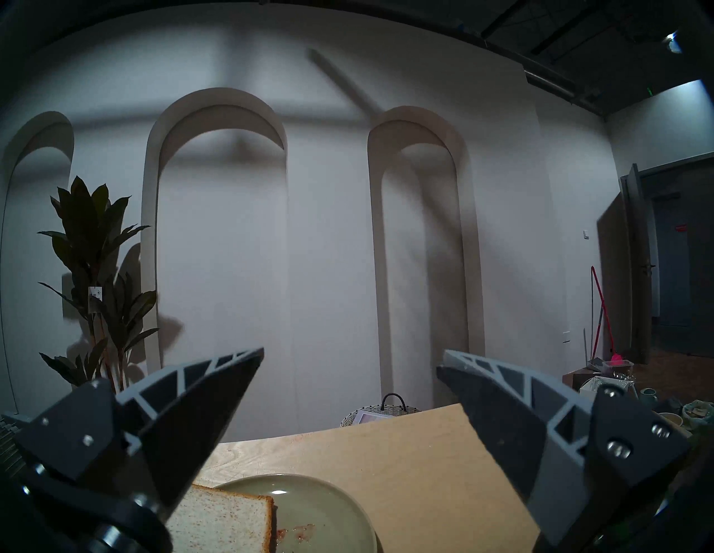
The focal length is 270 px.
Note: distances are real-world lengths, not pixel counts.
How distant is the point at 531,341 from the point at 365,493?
2.165 metres

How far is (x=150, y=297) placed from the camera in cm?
123.9

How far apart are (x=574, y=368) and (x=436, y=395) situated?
1649 millimetres

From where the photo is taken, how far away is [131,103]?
128.7 centimetres

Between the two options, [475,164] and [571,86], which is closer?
[475,164]

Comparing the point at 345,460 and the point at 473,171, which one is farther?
the point at 473,171

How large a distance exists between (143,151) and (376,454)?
5.886ft

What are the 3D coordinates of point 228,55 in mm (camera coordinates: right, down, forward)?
(-780, -1388, 1455)

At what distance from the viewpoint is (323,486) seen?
0.896 ft

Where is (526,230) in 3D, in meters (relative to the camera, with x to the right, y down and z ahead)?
(1.344, -0.368, 2.000)

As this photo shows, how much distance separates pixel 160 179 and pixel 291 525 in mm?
1893

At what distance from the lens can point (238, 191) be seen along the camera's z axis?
1631mm

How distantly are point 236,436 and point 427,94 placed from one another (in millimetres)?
2641

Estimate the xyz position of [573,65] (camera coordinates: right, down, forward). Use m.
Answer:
(3.198, -3.094, 2.993)

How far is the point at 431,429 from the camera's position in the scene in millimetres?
423

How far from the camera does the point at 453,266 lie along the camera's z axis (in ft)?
6.647

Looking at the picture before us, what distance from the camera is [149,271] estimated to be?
4.577 feet

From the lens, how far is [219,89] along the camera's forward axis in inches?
57.15

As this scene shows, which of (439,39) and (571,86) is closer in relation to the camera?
(439,39)

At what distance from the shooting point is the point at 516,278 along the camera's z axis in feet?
6.390

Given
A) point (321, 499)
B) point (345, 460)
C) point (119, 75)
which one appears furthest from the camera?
point (119, 75)

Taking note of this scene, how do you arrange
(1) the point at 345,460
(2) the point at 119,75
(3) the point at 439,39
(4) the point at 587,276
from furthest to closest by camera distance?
(4) the point at 587,276
(3) the point at 439,39
(2) the point at 119,75
(1) the point at 345,460

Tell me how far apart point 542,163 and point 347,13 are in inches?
77.77
